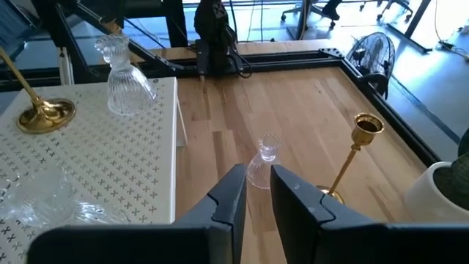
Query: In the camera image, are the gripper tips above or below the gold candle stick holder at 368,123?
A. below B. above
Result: A
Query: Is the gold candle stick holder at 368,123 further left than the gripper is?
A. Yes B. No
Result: B
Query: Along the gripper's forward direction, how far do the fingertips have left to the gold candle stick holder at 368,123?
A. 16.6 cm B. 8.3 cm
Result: A
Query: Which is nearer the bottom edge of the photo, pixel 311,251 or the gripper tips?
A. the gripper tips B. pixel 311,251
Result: B
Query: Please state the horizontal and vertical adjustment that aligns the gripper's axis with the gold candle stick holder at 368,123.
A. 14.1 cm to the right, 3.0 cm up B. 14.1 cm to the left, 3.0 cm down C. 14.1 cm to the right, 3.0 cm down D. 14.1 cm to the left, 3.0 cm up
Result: C
